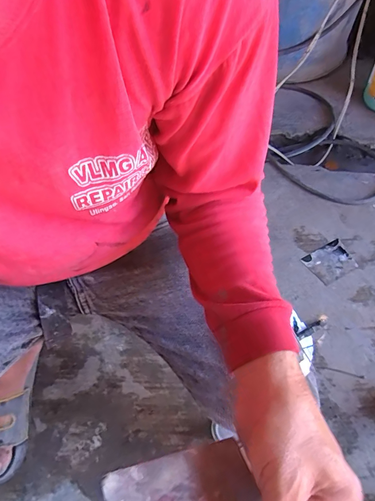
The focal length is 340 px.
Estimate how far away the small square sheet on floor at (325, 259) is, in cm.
83.3
